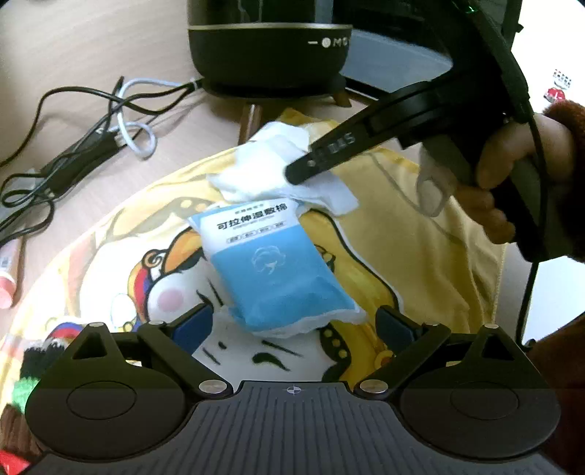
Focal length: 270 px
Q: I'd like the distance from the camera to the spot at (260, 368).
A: It's 0.16 m away.
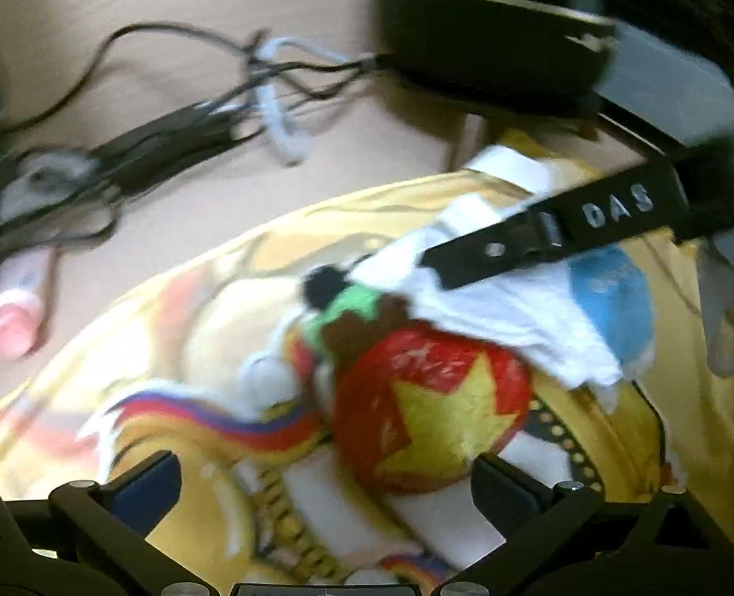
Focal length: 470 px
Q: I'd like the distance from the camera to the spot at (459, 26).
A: It's 0.29 m away.
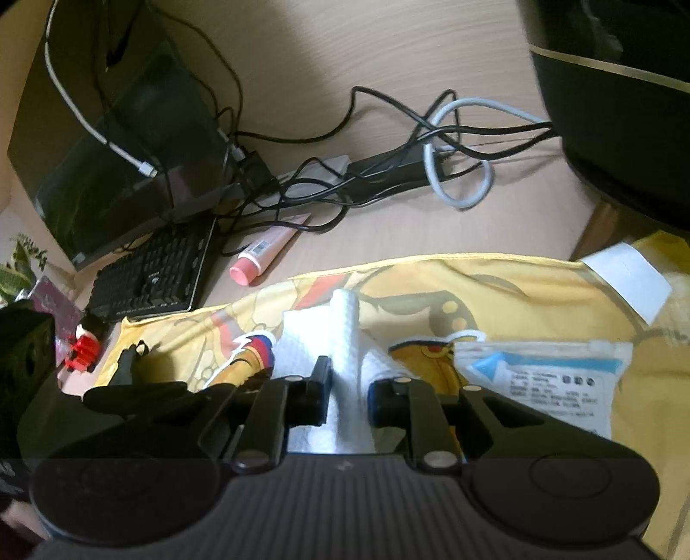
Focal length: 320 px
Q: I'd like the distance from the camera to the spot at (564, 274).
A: It's 0.18 m away.
